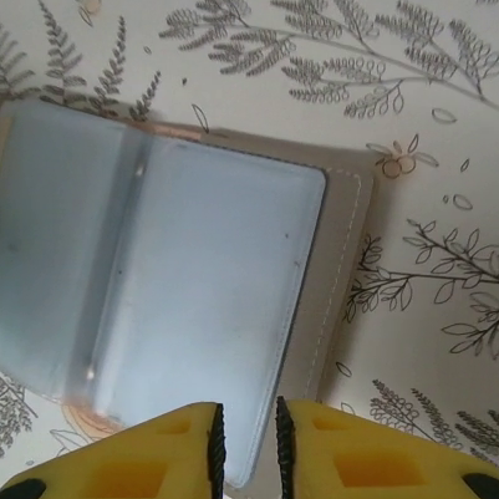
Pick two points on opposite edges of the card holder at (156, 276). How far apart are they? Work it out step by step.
Actual size ≈ 9.9 cm
Opposite edges: (108, 418), (192, 130)
Apparent size = √((192 - 108)² + (418 - 130)²) = 300 px
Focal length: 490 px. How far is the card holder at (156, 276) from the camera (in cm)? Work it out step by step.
Distance = focal length × actual size / apparent size = 490 × 9.9 / 300 = 16.2 cm
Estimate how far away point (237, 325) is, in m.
0.142
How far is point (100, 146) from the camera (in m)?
0.163
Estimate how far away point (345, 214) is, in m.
0.131
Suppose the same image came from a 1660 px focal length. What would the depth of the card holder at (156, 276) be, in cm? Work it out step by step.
Distance = focal length × actual size / apparent size = 1660 × 9.9 / 300 = 54.8 cm
